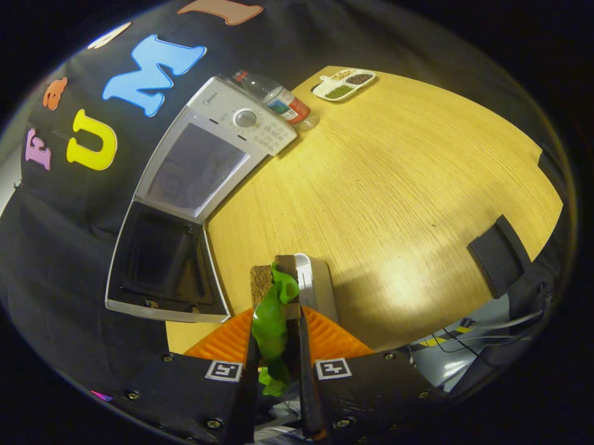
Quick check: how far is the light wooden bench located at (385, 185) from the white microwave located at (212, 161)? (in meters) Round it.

0.38 m

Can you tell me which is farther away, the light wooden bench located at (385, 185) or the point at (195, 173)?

the point at (195, 173)

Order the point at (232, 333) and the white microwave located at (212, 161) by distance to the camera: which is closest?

the point at (232, 333)

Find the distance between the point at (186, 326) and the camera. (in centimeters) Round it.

46 cm

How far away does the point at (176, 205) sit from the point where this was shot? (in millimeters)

488 mm

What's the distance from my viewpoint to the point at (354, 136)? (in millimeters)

314 mm

